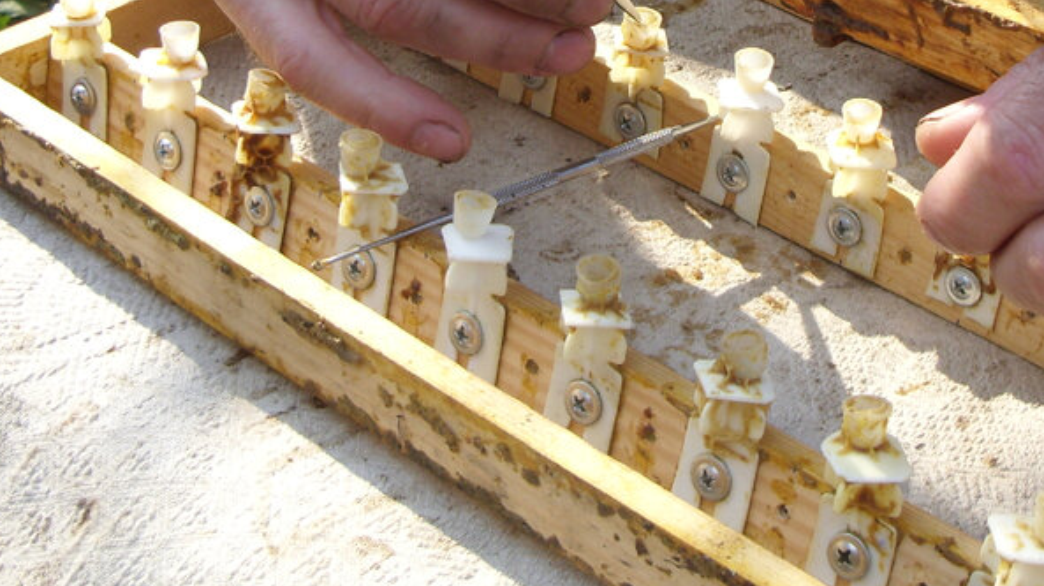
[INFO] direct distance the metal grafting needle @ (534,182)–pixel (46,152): 5.3 in
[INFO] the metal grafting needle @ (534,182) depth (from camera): 25.7 in
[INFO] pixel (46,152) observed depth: 25.1 in
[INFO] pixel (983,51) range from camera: 26.2 in
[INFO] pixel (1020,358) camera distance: 24.3 in
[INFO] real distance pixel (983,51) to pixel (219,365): 9.1 in
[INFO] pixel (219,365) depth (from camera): 24.1 in
